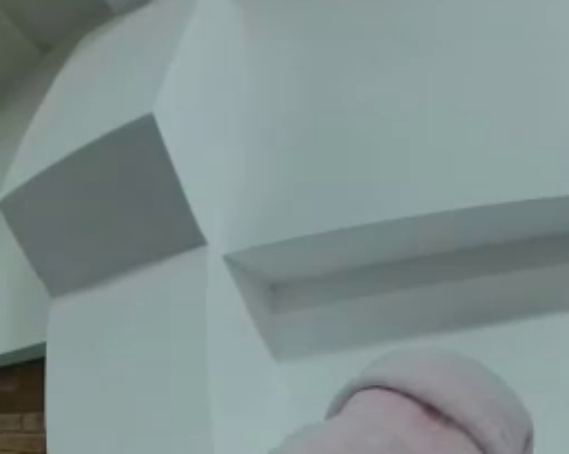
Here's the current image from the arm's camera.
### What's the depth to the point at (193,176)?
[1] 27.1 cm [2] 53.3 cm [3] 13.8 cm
[2] 53.3 cm

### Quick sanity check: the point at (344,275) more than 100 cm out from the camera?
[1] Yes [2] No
[2] No

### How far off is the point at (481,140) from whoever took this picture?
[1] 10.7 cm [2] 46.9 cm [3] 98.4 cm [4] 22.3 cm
[2] 46.9 cm

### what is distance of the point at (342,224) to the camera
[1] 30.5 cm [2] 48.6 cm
[2] 48.6 cm

